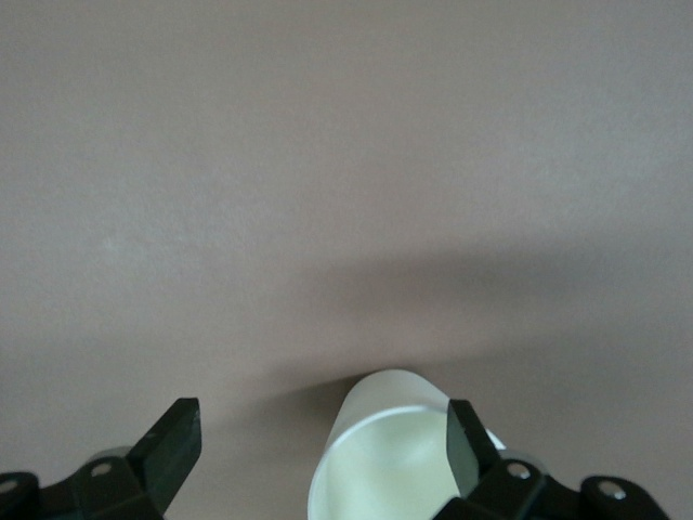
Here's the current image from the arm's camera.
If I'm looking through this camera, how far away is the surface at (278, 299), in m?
About 0.226 m from the camera.
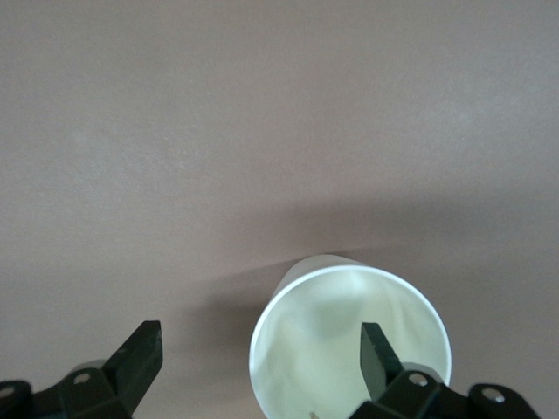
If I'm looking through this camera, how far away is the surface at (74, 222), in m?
About 0.205 m from the camera.
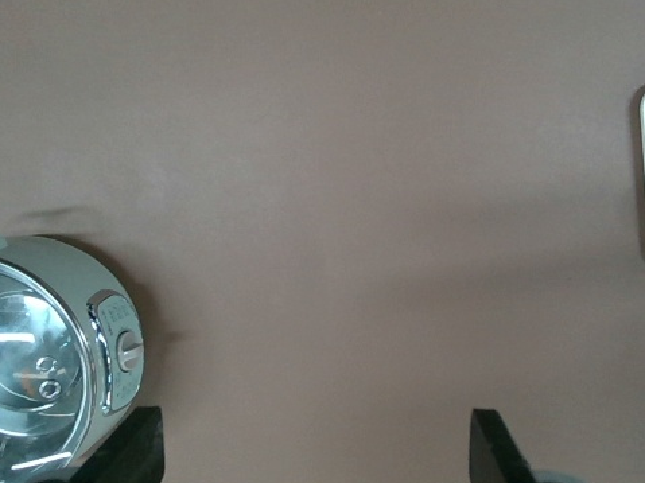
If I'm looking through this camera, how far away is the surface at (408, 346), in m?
About 0.609 m from the camera.
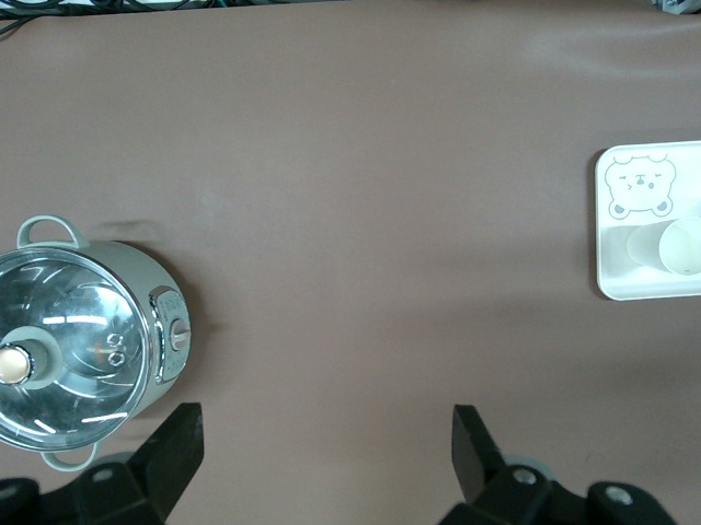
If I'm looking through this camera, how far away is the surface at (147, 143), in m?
About 0.604 m from the camera.
